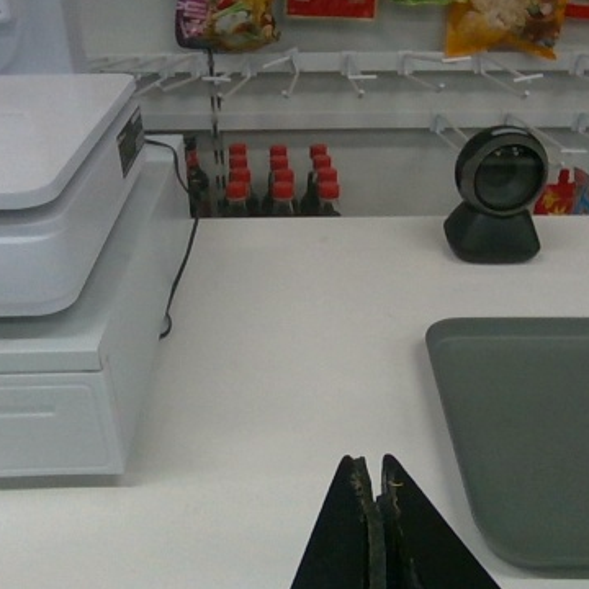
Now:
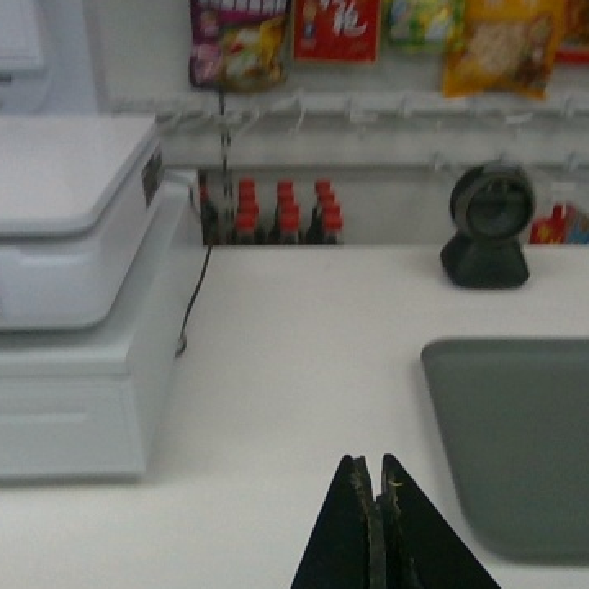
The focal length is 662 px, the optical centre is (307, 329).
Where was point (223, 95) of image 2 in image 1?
[212, 53]
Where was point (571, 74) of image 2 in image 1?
[582, 30]
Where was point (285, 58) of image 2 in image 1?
[278, 12]
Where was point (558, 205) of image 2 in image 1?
[565, 170]
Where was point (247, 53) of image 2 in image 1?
[238, 7]
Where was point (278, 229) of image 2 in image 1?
[272, 198]
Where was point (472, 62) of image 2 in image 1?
[476, 18]
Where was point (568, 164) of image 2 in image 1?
[576, 127]
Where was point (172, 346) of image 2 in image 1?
[155, 329]
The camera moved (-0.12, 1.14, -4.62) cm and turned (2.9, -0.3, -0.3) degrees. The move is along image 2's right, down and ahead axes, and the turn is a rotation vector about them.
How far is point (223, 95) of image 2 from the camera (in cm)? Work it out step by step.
Match in image 1: (212, 53)
Lens distortion: small
With the camera's turn undone = (212, 53) rotated by (-2.9, 0.3, 0.3) degrees = (219, 91)
Disparity in x = 219 - 223 = -4 px, too small to triangulate
Depth by eye ≈ 116.8 cm
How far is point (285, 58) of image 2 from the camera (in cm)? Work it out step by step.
Match in image 1: (278, 12)
Lens distortion: small
With the camera's turn undone = (278, 12) rotated by (-2.9, 0.3, 0.3) degrees = (284, 52)
Disparity in y = 52 - 58 = -6 px, too small to triangulate
Depth by eye ≈ 114.5 cm
